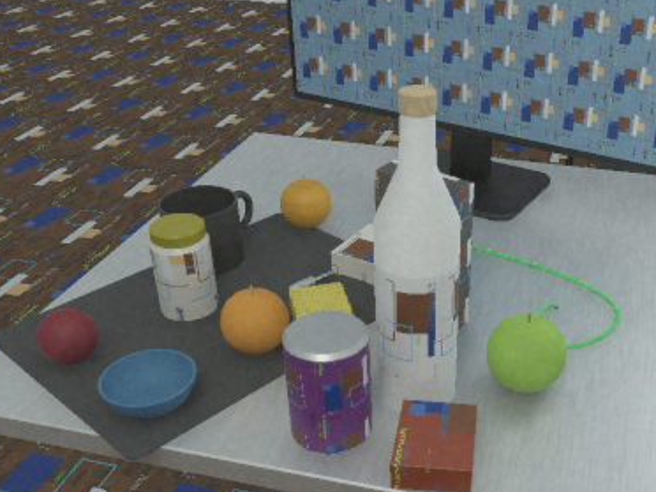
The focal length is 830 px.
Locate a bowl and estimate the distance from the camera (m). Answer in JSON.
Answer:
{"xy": [147, 383], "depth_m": 0.826}

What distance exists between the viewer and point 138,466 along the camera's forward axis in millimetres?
1810

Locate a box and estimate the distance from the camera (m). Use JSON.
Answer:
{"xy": [434, 447], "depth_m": 0.689}

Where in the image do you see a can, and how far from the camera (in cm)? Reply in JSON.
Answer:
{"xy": [328, 381], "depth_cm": 68.6}

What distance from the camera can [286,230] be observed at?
3.634 ft

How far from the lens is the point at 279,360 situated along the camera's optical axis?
0.854 meters

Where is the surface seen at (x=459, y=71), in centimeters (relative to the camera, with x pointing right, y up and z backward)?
(18.1, 24.0, -113.4)

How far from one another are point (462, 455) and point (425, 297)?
13.8 centimetres

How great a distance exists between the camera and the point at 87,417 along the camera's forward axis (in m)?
0.795

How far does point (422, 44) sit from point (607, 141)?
292 millimetres

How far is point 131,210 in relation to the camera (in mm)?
2916

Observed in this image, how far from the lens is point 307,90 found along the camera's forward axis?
1310mm

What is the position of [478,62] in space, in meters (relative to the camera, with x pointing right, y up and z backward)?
(0.204, 0.247, -1.111)

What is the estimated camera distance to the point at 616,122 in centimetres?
102.7

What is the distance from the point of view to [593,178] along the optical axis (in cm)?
121.4

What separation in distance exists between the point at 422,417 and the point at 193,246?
31.4 cm
